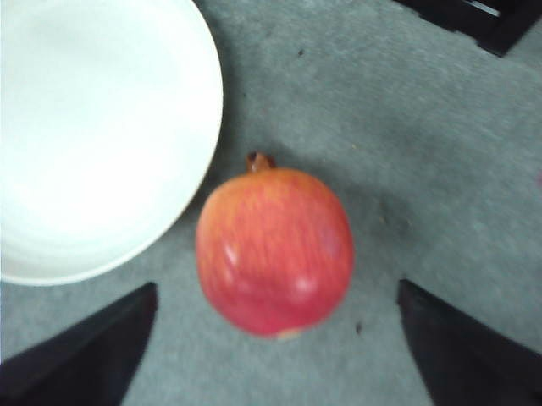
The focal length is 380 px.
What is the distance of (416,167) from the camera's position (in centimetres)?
22.4

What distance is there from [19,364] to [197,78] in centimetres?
18.2

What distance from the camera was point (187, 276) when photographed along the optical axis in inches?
9.02

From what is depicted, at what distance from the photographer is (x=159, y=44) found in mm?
235

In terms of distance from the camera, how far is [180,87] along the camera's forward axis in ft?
0.757

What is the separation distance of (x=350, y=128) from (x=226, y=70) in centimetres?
8.6

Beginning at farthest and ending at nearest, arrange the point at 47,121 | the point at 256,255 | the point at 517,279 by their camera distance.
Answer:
the point at 47,121 > the point at 517,279 > the point at 256,255

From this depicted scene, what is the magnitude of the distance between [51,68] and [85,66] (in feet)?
0.073

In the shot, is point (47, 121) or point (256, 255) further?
point (47, 121)

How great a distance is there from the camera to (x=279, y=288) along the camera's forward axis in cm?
15.1

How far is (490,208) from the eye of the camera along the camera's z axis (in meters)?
0.218

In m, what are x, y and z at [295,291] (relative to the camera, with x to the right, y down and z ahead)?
(0.007, 0.035, 0.151)

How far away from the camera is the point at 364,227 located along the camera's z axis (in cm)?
22.3

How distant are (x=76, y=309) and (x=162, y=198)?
3.41 inches

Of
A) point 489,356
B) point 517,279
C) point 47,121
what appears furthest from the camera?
point 47,121

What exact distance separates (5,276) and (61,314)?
1.66 inches

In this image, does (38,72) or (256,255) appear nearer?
(256,255)

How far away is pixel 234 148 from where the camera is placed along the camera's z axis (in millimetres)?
236

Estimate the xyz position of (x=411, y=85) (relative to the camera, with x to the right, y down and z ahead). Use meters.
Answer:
(0.079, -0.070, 0.229)

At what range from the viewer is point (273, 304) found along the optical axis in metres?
0.151

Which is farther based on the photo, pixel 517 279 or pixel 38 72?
pixel 38 72

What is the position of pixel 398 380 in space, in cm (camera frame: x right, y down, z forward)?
(6.6, 9.9, 21.3)
